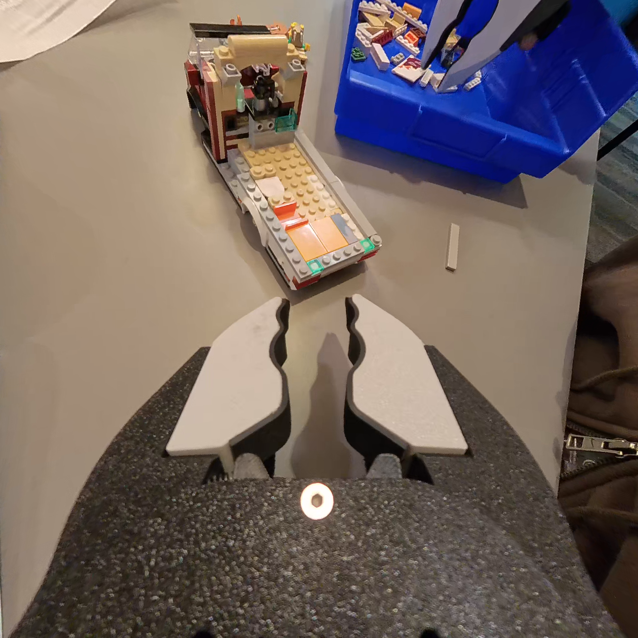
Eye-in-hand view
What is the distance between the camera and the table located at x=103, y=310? 0.145 m
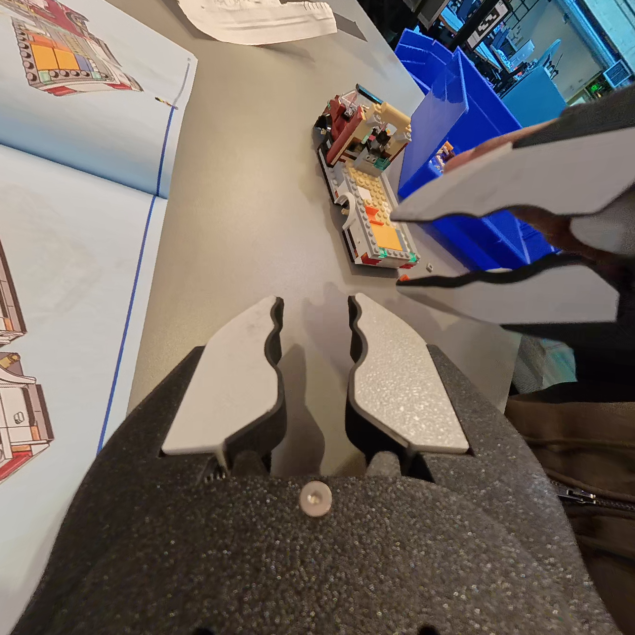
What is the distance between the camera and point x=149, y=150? 0.135 m
